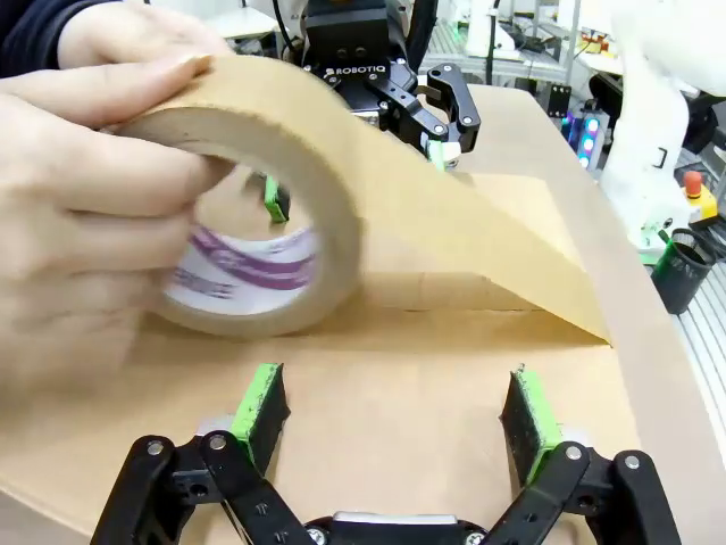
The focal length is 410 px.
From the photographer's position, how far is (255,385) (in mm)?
123

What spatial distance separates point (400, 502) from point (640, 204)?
600mm

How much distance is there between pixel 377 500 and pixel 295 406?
0.05 m

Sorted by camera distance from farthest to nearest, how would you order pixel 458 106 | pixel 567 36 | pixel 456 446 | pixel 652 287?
pixel 567 36 → pixel 652 287 → pixel 458 106 → pixel 456 446

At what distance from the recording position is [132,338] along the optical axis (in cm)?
17.8

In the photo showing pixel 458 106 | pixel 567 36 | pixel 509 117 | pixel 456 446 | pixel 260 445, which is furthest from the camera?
pixel 567 36

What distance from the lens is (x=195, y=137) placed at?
109 mm

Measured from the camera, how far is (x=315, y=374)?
0.16 metres

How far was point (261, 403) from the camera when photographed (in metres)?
0.11

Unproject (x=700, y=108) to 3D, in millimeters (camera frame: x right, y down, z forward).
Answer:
(1755, -860, 1504)

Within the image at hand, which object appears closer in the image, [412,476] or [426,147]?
[412,476]

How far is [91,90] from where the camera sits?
91 mm

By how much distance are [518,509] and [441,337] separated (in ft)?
0.35

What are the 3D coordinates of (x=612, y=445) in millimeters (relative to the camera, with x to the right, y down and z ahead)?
(95, 65, 127)

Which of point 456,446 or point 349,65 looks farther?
point 349,65

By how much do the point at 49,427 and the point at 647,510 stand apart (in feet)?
0.69

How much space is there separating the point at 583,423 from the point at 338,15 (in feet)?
0.83

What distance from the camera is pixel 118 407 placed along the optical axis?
0.487ft

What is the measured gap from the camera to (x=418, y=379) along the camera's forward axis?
6.36 inches

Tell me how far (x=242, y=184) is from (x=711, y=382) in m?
0.59

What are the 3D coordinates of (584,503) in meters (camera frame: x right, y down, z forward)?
(0.057, 0.060, 0.084)

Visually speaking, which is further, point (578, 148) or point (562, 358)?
point (578, 148)

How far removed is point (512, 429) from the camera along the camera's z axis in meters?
0.12
